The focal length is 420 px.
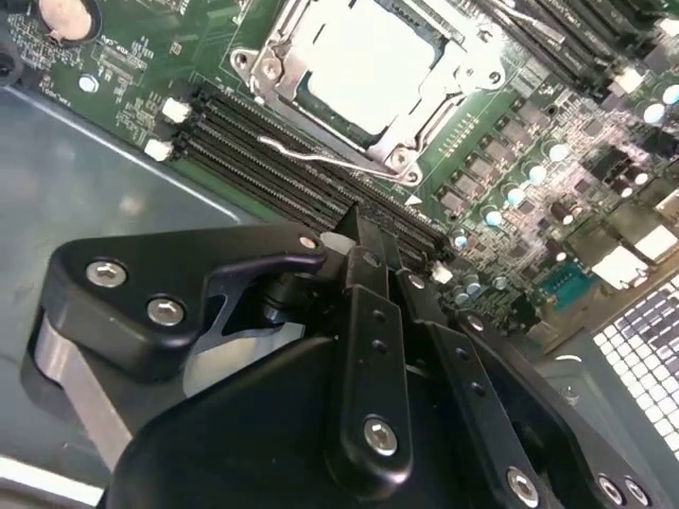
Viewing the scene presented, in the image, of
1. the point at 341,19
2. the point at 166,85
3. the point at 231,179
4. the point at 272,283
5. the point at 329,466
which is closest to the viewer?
the point at 329,466

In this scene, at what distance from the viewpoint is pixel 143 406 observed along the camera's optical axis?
67 millimetres

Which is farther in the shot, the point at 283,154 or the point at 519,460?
the point at 283,154

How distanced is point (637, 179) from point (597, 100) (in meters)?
0.05

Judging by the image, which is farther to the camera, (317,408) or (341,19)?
(341,19)

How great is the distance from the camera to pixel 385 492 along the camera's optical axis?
61mm

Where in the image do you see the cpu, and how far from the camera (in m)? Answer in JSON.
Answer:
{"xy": [366, 64], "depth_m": 0.174}

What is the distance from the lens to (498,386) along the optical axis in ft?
0.35

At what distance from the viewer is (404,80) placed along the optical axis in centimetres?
17.8

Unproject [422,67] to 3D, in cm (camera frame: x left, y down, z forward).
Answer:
(-3.6, -7.7, 17.5)

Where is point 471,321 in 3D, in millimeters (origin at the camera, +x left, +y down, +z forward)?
(-38, 20, 121)

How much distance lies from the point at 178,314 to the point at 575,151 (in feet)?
0.65

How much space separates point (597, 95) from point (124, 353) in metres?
0.19

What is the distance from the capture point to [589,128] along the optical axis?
0.19m

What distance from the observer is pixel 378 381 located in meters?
0.08

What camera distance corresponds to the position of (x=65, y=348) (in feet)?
0.23

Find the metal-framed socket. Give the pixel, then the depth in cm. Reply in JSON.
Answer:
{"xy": [398, 159], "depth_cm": 19.9}

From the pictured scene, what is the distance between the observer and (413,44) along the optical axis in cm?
17.0

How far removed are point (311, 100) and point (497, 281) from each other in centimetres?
14.4
